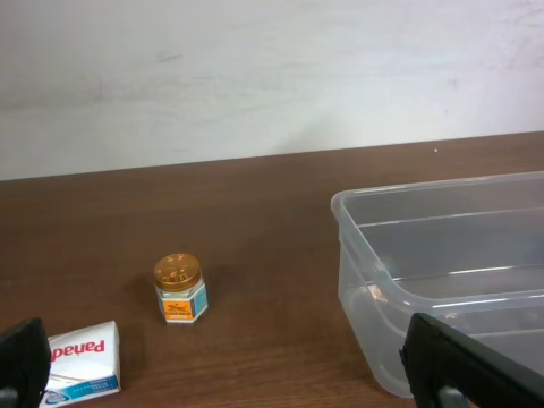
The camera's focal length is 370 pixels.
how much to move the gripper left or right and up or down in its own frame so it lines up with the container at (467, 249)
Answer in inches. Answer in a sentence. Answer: To center the container at (467, 249) on the tool axis, the gripper moves 8.3 inches to the right and 4.2 inches down.
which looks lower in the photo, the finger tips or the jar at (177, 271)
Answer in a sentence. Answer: The finger tips are lower in the photo.
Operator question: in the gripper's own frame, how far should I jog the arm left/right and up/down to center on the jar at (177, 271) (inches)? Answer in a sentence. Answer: In the gripper's own frame, pointing the fingers straight at the jar at (177, 271) calls for a shift of 1.7 inches to the left and 4.2 inches down.
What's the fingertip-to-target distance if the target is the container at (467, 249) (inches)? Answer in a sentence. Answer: The gap between the jaw tips and the container at (467, 249) is about 12.3 inches.
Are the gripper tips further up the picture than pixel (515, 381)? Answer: Yes.
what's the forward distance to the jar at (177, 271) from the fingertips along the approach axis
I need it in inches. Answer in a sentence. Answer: The approach depth from the fingertips to the jar at (177, 271) is about 6.8 inches.
